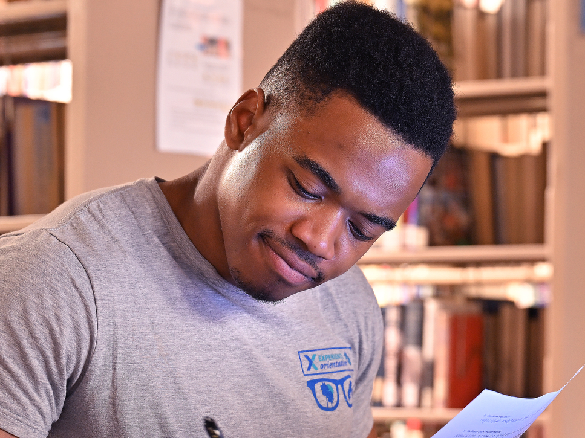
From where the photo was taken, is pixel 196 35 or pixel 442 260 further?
pixel 442 260

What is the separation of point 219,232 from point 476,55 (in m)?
2.17

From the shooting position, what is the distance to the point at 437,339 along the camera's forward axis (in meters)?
3.26

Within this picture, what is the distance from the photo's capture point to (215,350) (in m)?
1.38

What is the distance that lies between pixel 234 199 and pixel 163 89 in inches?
50.6

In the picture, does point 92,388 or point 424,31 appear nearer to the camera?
point 92,388

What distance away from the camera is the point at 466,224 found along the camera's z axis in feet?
11.0

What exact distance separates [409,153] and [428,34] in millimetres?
2087

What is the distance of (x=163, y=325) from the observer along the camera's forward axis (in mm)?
1344

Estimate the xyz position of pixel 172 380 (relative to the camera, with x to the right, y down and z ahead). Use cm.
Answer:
(-13, 18, 134)

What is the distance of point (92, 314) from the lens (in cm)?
128

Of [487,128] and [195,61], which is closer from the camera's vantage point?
[195,61]

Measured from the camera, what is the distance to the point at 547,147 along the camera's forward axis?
11.0ft

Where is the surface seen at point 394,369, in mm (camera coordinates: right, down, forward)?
(272, 403, 3301)

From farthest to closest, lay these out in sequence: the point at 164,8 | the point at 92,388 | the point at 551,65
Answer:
the point at 551,65 > the point at 164,8 > the point at 92,388

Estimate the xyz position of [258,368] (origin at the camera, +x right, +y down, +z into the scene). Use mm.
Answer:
(-39, 171, 1411)

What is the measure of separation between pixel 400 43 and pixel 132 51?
129 cm

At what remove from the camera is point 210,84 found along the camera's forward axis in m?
2.68

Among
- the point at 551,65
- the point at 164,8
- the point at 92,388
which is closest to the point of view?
the point at 92,388

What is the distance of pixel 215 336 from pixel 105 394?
0.15 m

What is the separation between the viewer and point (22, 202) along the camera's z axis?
276cm

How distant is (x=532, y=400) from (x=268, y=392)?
1.33 ft

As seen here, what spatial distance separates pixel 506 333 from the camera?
328 cm
